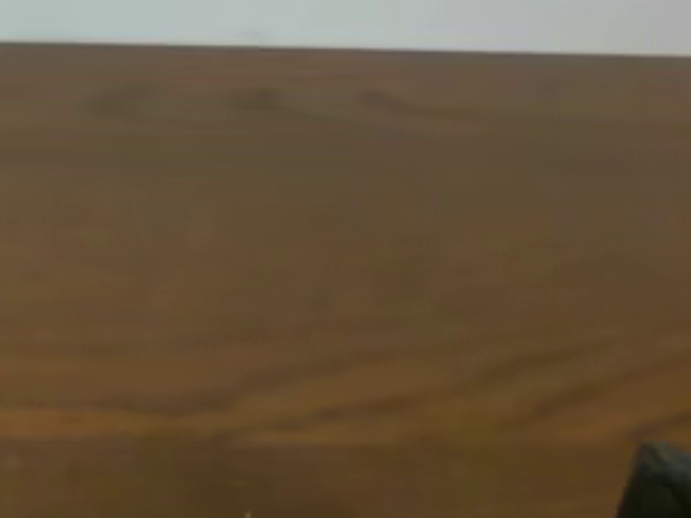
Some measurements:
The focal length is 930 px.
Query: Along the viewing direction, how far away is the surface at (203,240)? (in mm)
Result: ~426 millimetres.
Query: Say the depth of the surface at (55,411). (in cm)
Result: ~32.5 centimetres.
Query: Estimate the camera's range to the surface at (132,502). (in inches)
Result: ~11.8 inches.
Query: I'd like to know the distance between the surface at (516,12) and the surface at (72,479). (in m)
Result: ~0.462 metres.
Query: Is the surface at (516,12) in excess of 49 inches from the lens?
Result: No.
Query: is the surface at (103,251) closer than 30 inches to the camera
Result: Yes.
